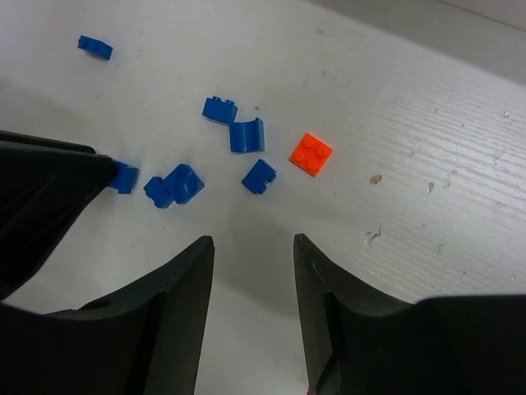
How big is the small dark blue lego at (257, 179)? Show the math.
Physical size ≈ 1.6 cm
Edges: (249, 190), (269, 165)
Size in the image = √((269 − 249)² + (190 − 165)²) = 32 px
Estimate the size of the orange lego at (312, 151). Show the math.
Physical size ≈ 1.6 cm
Edges: (301, 169), (320, 140)
Size in the image = √((320 − 301)² + (169 − 140)²) = 35 px
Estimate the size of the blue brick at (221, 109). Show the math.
Physical size ≈ 1.7 cm
Edges: (205, 105), (235, 114)
Size in the image = √((235 − 205)² + (114 − 105)²) = 31 px
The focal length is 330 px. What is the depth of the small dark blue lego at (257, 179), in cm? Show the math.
Distance from the camera = focal length × physical size ÷ size in the image = 330 × 1.6 ÷ 32 = 16.5 cm
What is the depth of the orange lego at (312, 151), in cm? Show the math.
Distance from the camera = focal length × physical size ÷ size in the image = 330 × 1.6 ÷ 35 = 15.1 cm
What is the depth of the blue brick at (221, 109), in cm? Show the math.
Distance from the camera = focal length × physical size ÷ size in the image = 330 × 1.7 ÷ 31 = 18.1 cm
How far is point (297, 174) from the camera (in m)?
0.166
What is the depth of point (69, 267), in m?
0.206
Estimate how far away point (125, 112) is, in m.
0.192
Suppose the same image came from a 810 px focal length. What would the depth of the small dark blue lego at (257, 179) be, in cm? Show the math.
Distance from the camera = focal length × physical size ÷ size in the image = 810 × 1.6 ÷ 32 = 40.5 cm
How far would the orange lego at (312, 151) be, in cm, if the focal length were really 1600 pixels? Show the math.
Distance from the camera = focal length × physical size ÷ size in the image = 1600 × 1.6 ÷ 35 = 73.1 cm
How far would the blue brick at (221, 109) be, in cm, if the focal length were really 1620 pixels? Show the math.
Distance from the camera = focal length × physical size ÷ size in the image = 1620 × 1.7 ÷ 31 = 88.8 cm
